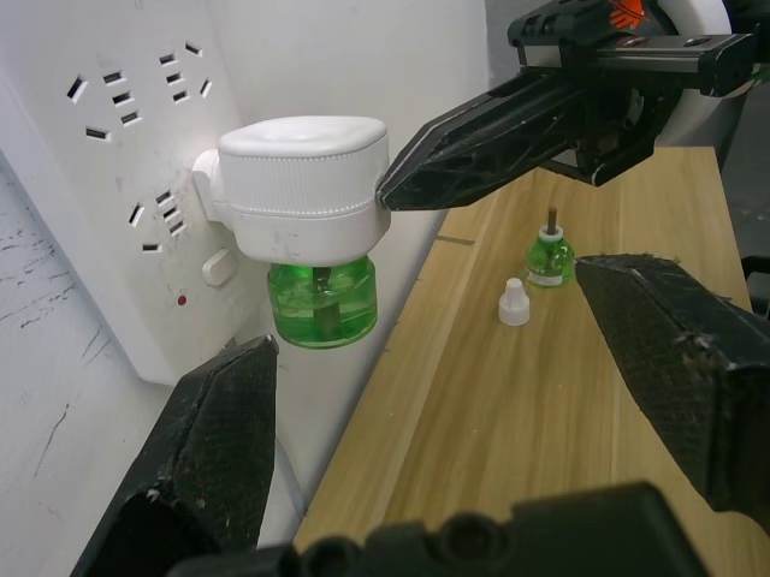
Find the true width of the green liquid bottle at 321,302. Tell me briefly.

The green liquid bottle at 321,302 is roughly 40 millimetres across.

Can I get the width of the white cap at 514,304? Tell me briefly.

Edge to edge, the white cap at 514,304 spans 27 millimetres.

how long is the white cap at 514,304
Tell me briefly.

Measured end to end, the white cap at 514,304 is approximately 43 millimetres.

